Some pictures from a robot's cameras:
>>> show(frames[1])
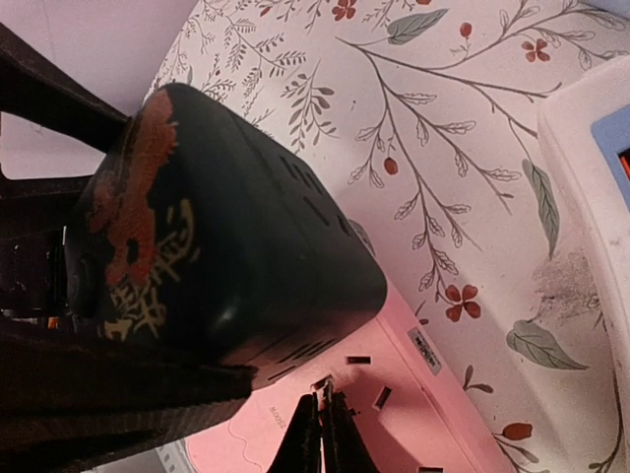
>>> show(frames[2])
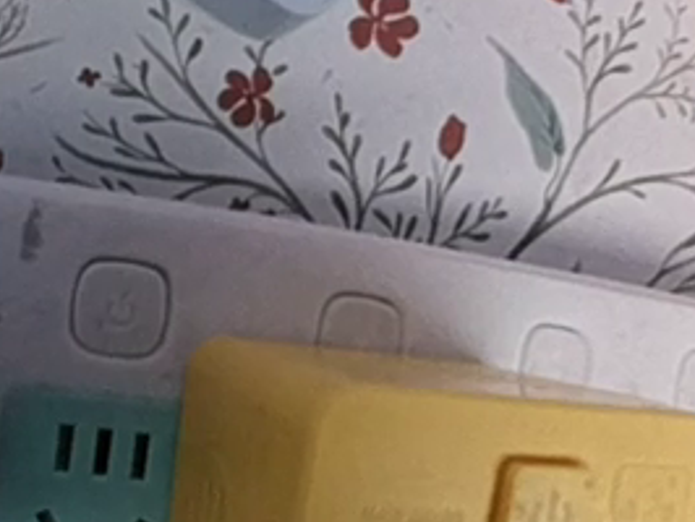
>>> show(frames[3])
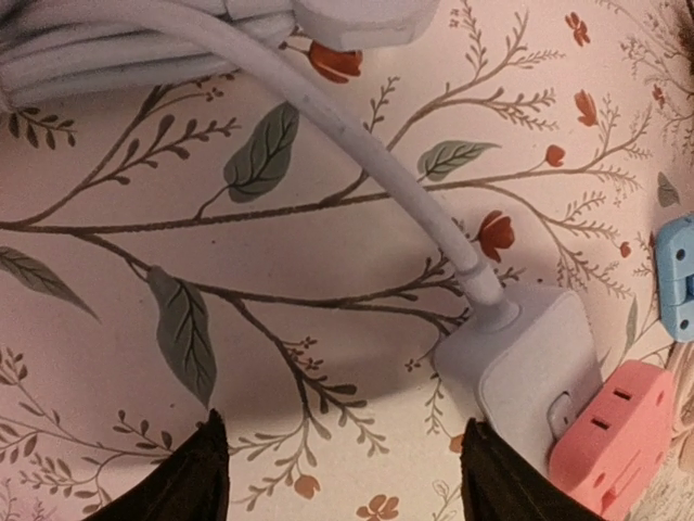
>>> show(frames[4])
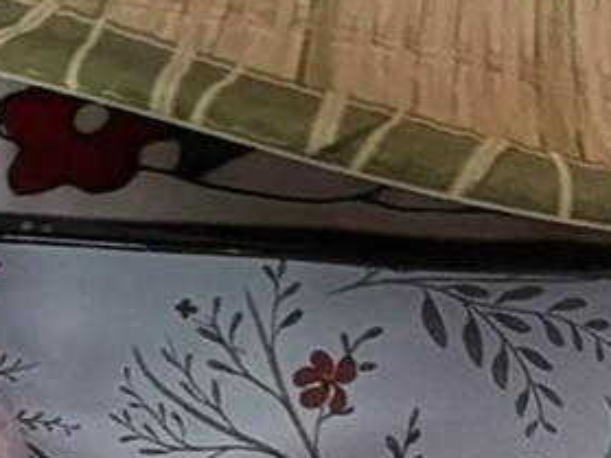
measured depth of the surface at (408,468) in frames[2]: 9.2 cm
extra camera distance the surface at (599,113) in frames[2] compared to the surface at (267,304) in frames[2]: 6.5 cm
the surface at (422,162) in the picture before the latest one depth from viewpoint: 10.4 cm
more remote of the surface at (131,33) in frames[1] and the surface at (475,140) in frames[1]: The surface at (131,33) in frames[1]
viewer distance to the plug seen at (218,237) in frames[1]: 4.3 cm
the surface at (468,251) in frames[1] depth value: 11.4 cm
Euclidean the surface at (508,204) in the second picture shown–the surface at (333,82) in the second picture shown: 4.9 cm
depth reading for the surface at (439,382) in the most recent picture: 15.1 cm
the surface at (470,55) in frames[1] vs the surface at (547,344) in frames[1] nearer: The surface at (547,344) in frames[1]
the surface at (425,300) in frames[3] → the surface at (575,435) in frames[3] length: 6.5 cm
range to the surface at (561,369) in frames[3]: 9.0 cm
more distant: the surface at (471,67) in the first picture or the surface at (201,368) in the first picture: The surface at (471,67) in the first picture
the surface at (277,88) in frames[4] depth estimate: 12.1 cm
